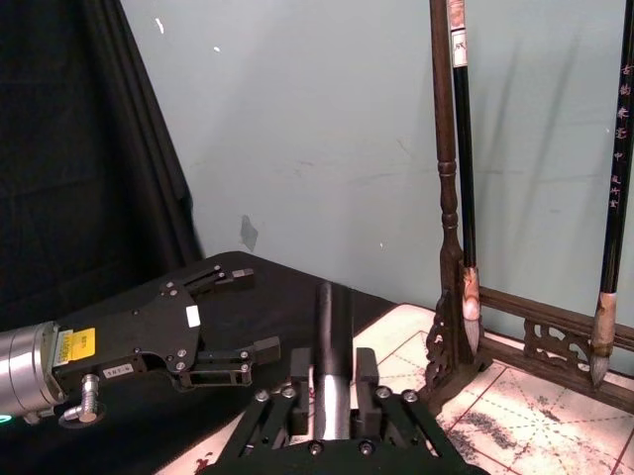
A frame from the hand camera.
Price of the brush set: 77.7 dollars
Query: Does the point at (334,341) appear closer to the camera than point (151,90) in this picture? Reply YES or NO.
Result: YES
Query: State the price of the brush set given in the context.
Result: 77.7 dollars
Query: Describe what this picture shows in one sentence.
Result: A gripper holds a black and silver cylindrical object near a dark wooden stand with hanging calligraphy brushes, while another robot gripper reaches in from the left in front of a black curtain and a pale wall.
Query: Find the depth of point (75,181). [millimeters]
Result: 777
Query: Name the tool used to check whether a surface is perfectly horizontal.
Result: A spirit level
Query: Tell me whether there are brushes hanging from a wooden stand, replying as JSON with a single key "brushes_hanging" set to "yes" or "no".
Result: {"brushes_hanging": "yes"}
